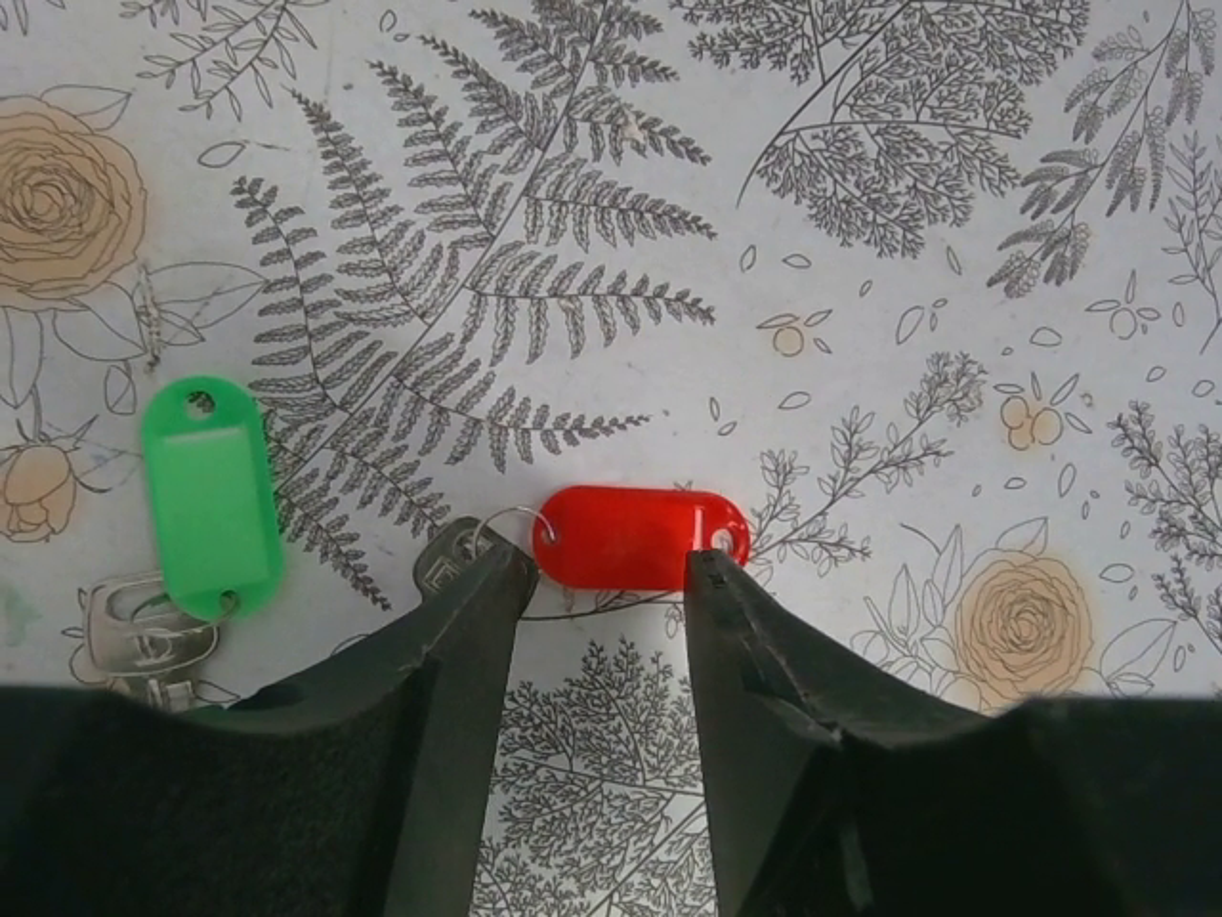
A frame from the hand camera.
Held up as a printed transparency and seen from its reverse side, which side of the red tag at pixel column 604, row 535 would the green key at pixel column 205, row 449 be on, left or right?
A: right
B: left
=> A
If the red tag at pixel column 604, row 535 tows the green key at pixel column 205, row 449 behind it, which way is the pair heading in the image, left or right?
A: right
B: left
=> A
